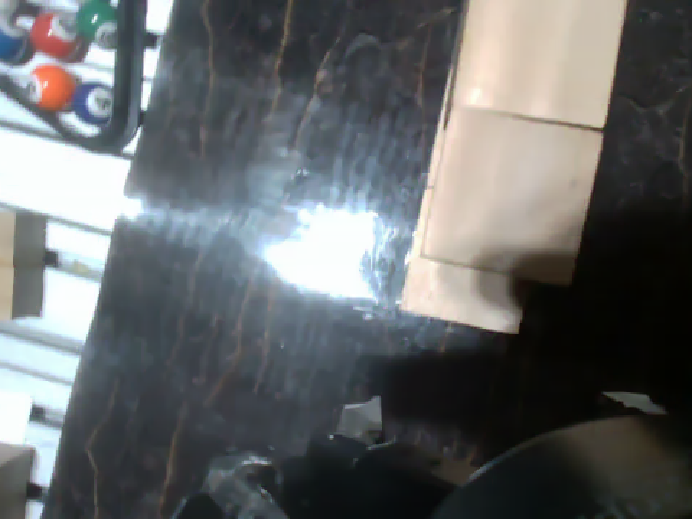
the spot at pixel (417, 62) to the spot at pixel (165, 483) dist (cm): 27
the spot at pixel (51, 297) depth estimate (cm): 37
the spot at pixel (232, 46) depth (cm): 37
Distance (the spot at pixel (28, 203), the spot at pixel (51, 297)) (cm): 5
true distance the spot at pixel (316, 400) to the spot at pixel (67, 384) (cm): 14
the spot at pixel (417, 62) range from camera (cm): 36
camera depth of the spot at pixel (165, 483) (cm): 36
